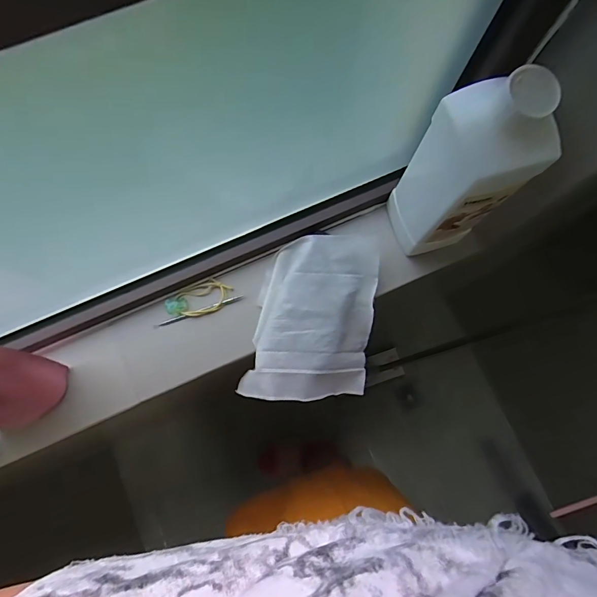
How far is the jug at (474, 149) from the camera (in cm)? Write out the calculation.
Opposite edges: (390, 223), (560, 84)
True size ≈ 21.1 cm
Size in the image = √((560 - 390)² + (223 - 84)²) = 220 px
Focal length ≈ 400 px
Distance = focal length × true size / size in the image = 400 × 21.1 / 220 = 38.4 cm
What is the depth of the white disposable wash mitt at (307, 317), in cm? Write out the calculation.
Opposite edges: (309, 235), (309, 402)
True size ≈ 20.0 cm
Size in the image = 402 - 235 = 167 px
Distance = focal length × true size / size in the image = 400 × 20.0 / 167 = 47.9 cm
